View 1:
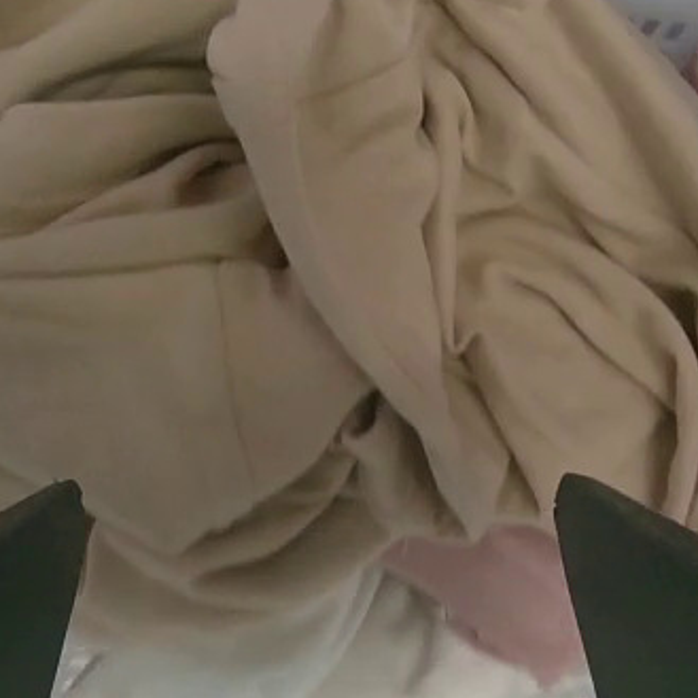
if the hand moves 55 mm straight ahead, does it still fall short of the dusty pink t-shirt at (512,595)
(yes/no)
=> No
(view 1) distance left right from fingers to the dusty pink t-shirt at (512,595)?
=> 53 mm to the right
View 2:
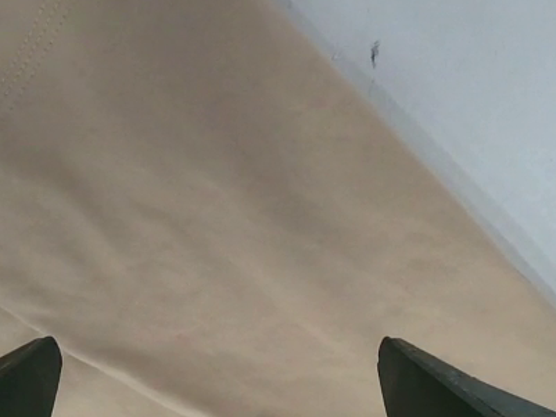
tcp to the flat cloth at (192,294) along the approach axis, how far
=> 50 mm
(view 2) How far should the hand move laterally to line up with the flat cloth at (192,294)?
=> 7 mm to the left
